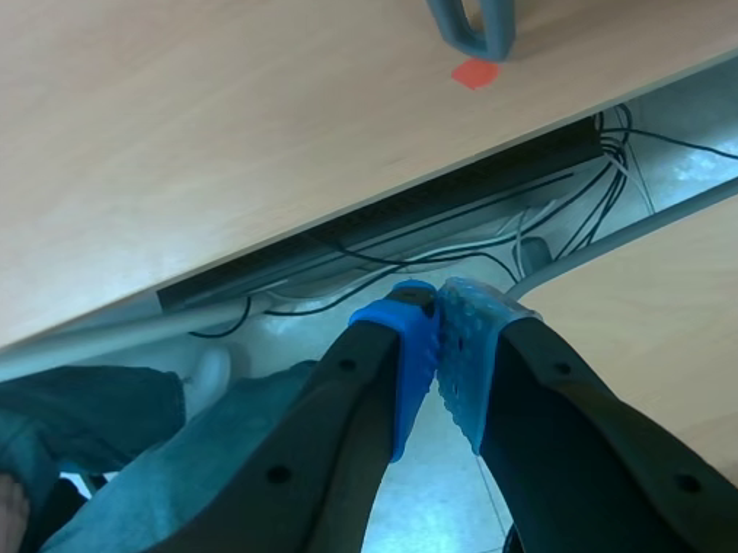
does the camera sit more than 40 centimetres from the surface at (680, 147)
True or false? True.
